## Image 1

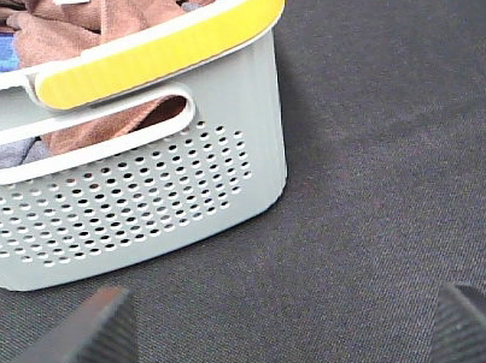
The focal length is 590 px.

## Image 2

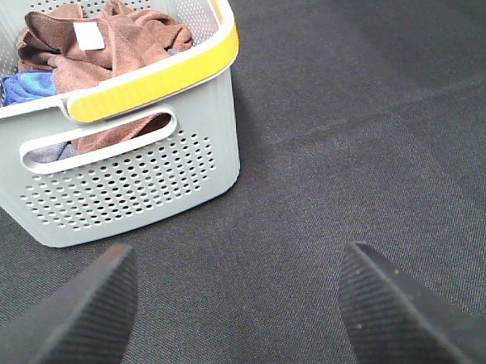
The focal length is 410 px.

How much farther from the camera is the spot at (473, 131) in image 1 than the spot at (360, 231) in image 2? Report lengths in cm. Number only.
6.4
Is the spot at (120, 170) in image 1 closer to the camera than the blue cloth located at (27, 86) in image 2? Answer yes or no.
Yes
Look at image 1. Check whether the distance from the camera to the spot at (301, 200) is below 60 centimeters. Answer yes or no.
Yes
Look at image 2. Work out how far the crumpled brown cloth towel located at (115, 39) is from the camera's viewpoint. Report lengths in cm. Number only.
45.5
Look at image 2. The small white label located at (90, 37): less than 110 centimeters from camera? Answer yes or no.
Yes
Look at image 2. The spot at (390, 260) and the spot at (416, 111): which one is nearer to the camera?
spot at (390, 260)
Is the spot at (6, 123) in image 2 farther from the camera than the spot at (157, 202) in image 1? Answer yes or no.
No
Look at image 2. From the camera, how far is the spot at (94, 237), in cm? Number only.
41.7
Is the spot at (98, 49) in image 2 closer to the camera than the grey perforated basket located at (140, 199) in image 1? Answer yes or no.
No
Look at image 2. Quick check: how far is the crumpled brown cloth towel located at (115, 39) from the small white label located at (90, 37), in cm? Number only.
3.0
